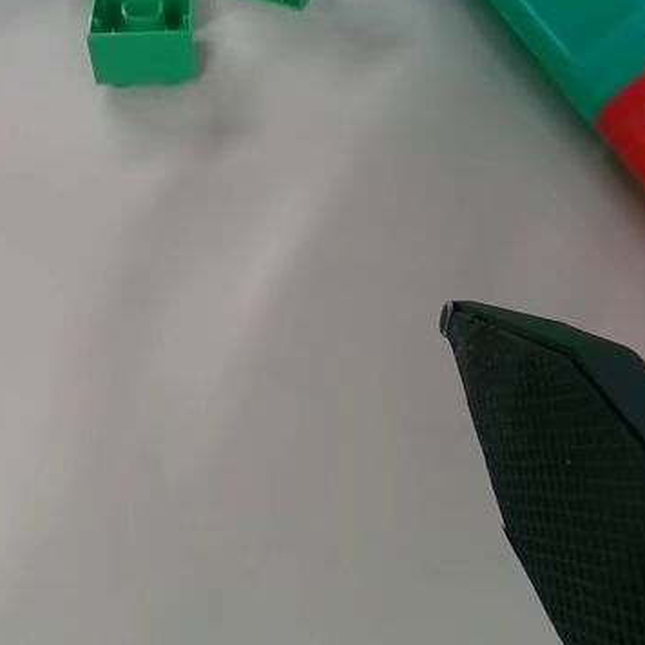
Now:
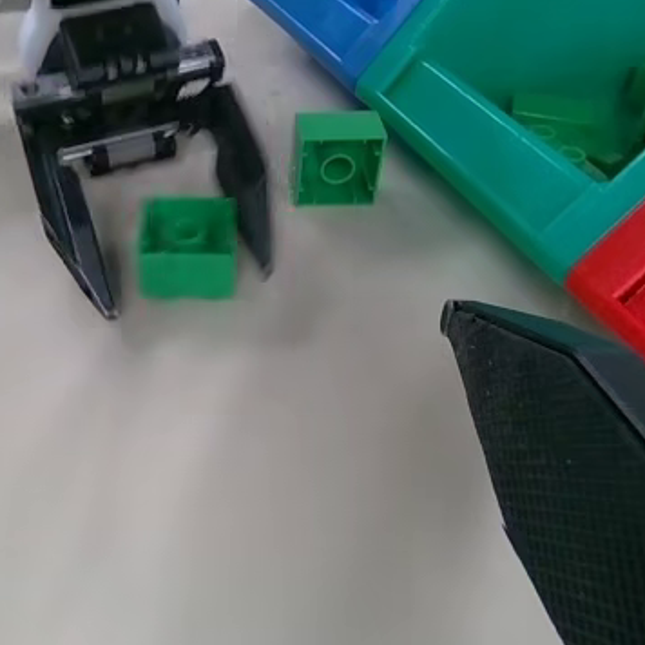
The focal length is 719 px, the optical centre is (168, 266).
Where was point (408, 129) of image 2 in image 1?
out of view
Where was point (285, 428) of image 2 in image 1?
[255, 265]
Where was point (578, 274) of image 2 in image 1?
[614, 109]
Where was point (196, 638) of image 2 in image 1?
[130, 470]
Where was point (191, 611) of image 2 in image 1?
[128, 443]
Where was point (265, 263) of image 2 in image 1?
moved
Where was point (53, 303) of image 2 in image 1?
[28, 120]
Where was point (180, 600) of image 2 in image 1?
[119, 432]
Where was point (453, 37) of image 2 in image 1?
out of view
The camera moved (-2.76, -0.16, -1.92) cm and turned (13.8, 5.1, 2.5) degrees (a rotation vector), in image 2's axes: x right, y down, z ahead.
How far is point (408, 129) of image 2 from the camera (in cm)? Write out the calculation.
Same point in image 1: out of view, so can't triangulate
Depth by eye ≈ 27.6 cm
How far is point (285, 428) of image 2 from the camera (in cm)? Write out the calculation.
Same point in image 1: (255, 265)
Lens distortion: small
Without the rotation = (255, 265) rotated by (-13.8, -5.1, -2.5) degrees = (196, 438)
Disparity in x = 196 − 285 = -89 px
Pixels from centre = 196 − 168 = 28 px
Depth = (focal length × move right − pixels from centre × move ahead) / disparity = (719 × (-2.76) − 28 × (-1.92)) / (-89) = (-1984.44 − (-53.76)) / (-89) = -1930.68 / (-89) = 21.7 cm
